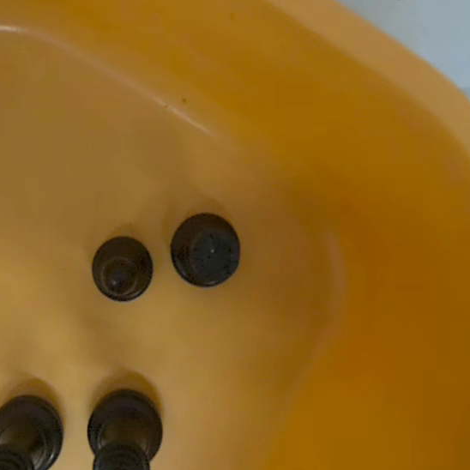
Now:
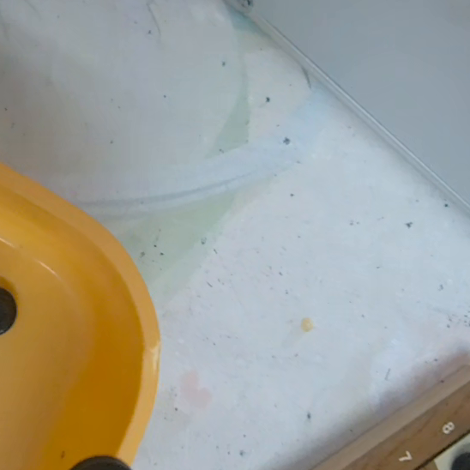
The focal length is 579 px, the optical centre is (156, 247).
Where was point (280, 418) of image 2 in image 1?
out of view
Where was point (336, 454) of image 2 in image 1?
out of view
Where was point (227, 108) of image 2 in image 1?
out of view
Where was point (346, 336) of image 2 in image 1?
out of view
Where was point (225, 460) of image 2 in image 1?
out of view
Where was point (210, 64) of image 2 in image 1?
out of view
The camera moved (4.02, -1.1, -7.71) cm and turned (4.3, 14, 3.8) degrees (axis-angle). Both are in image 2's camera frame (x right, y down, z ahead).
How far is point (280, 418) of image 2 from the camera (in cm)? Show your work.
Match in image 1: out of view, so can't triangulate
Depth by eye: about 26.0 cm
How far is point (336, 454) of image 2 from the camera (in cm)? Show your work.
Match in image 1: out of view, so can't triangulate
Depth by eye: about 26.3 cm
